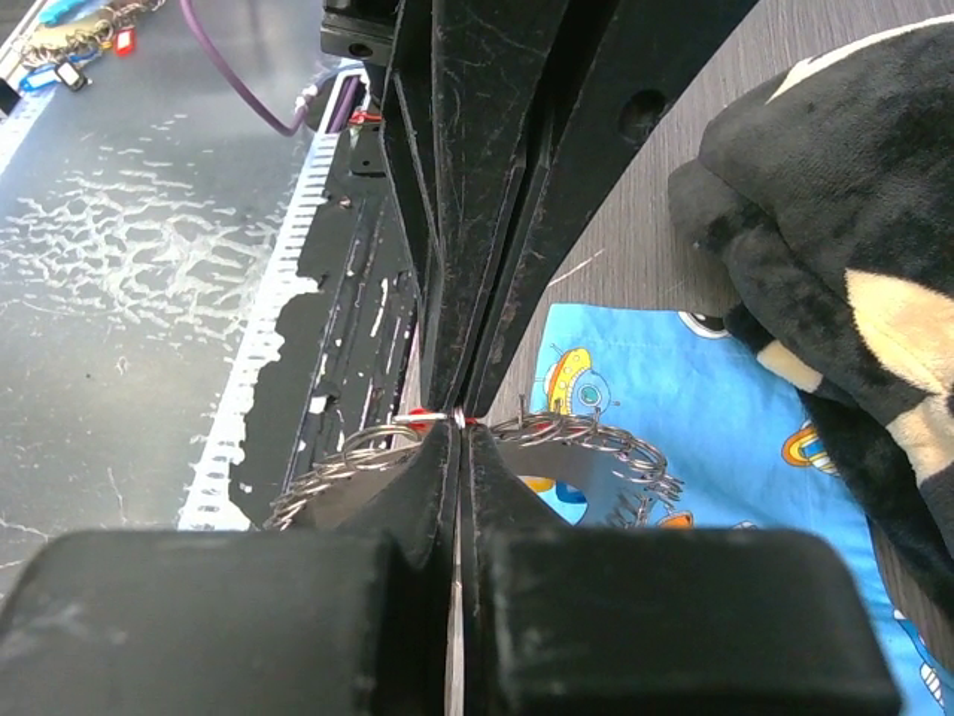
[request] Along the gripper's forward direction, how far do the fingertips have left to the blue cloth located at (667, 379) (cm)? No need to be exact.
[reply] 14 cm or so.
[request] Determine the left-right offset of the blue cloth located at (667, 379) from the fingertips. Give it in cm. No need to be exact.
[reply] Roughly 12 cm to the right for the blue cloth located at (667, 379).
